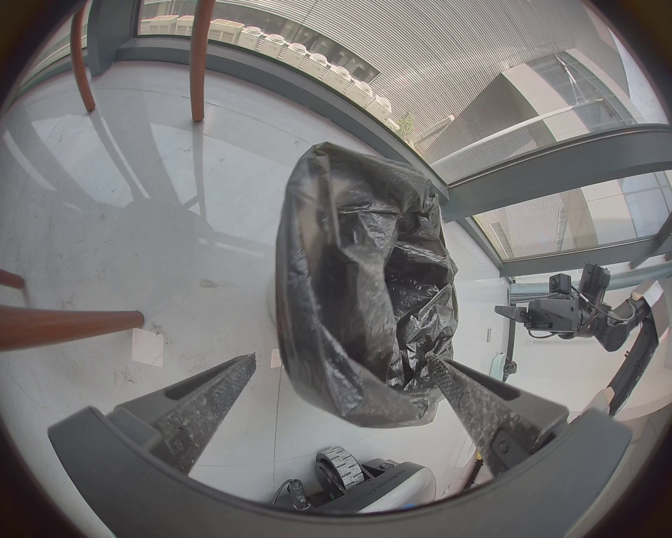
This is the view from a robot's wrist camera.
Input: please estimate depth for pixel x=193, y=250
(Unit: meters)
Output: 0.260
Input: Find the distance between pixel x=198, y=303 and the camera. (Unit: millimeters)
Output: 258
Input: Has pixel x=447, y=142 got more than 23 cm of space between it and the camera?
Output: Yes
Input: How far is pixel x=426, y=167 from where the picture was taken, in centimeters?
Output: 66.3
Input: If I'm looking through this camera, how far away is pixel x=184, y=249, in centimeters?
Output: 25.1
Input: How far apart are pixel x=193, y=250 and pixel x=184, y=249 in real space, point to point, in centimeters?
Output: 1.6
